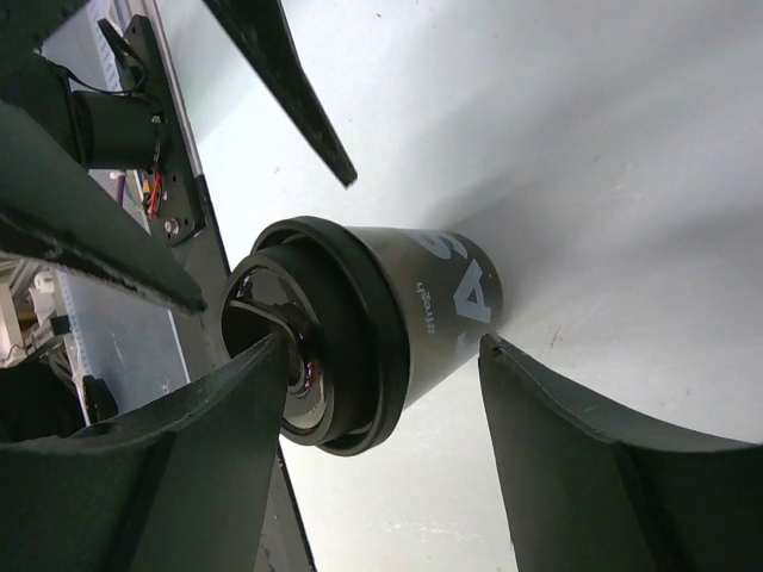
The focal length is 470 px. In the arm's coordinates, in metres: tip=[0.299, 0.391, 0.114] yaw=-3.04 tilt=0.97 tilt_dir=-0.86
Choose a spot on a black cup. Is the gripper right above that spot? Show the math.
Black cup: at (383, 310)
Going straight down, the gripper lands at: (389, 339)
Offset right in the picture: about 0.000 m
Offset up in the picture: about 0.010 m
Picture right, in the arm's axes = (cos(yaw), sin(yaw)) = (cos(-3.04), sin(-3.04)) = (-0.995, -0.101)
Picture up, in the arm's axes = (-sin(yaw), cos(yaw)) = (0.101, -0.995)
Move = offset right * picture right + offset up * picture up = 0.000 * (-0.995, -0.101) + 0.010 * (0.101, -0.995) = (0.001, -0.010) m
New position = tip + move = (0.299, 0.391) + (0.001, -0.010) = (0.300, 0.381) m
Distance to move = sqrt(0.001^2 + (-0.010)^2) = 0.010 m
Lined up (within 0.02 m)? 0.010 < 0.02, so yes
